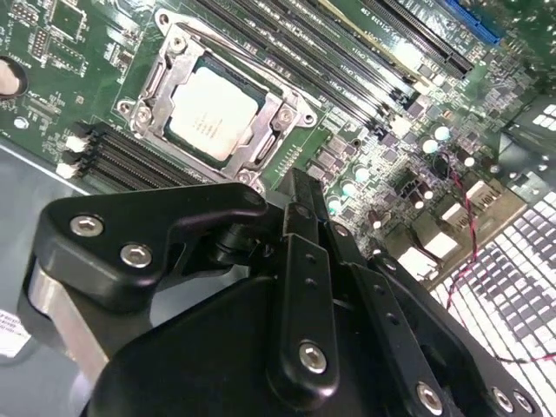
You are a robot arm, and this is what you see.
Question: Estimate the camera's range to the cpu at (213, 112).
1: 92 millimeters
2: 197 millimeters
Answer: 2

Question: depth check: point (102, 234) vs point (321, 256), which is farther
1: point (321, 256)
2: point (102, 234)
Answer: 1

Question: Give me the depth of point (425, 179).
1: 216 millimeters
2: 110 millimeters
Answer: 1

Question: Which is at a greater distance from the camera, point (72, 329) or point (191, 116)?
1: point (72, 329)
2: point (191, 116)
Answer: 2

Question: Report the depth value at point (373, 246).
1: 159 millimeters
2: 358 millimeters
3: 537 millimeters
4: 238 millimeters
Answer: 4

